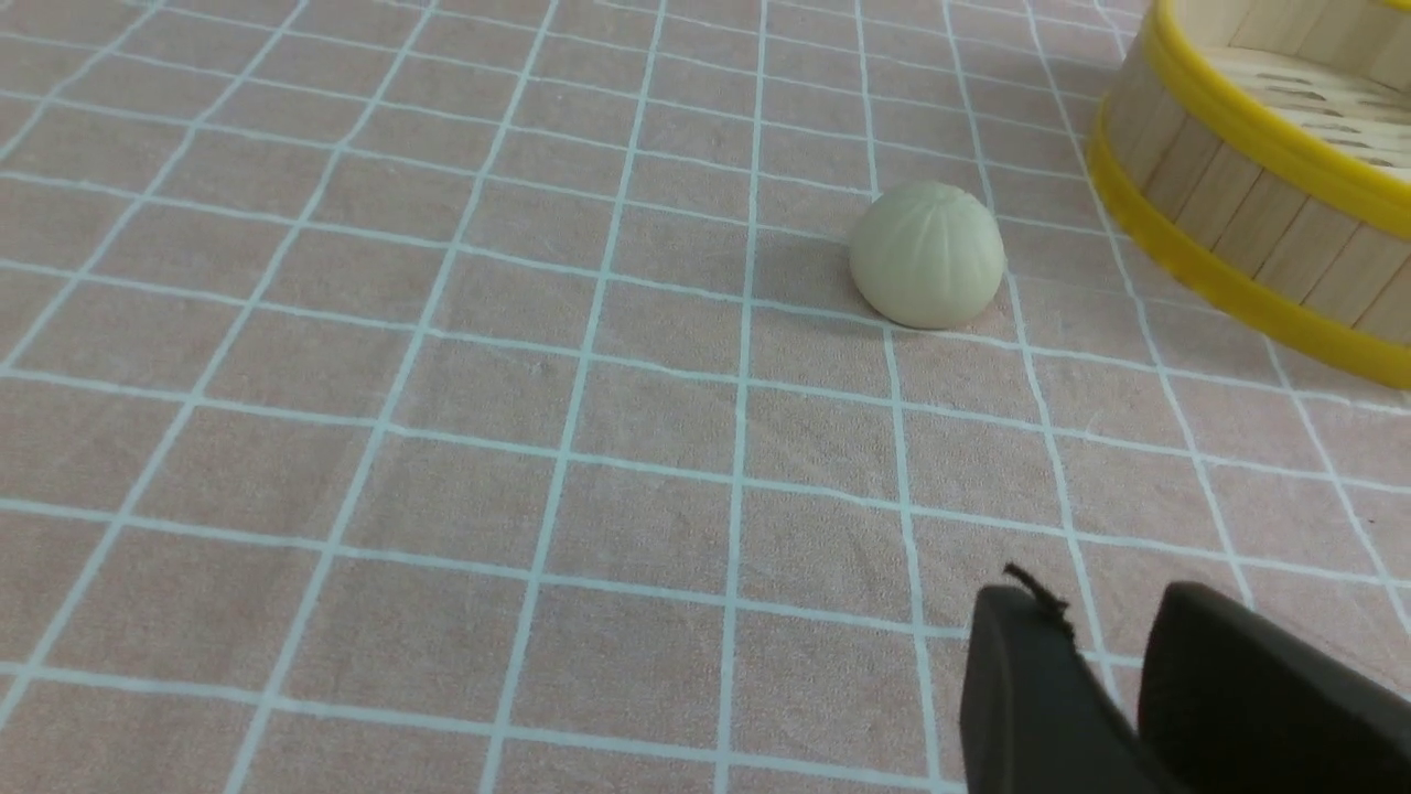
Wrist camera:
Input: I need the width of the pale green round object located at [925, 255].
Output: ~5.0 centimetres
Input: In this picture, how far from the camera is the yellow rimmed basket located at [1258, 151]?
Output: ~34.2 centimetres
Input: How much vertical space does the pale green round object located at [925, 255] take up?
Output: ~3.8 centimetres
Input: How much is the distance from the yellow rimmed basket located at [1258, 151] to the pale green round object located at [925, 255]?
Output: ~12.7 centimetres
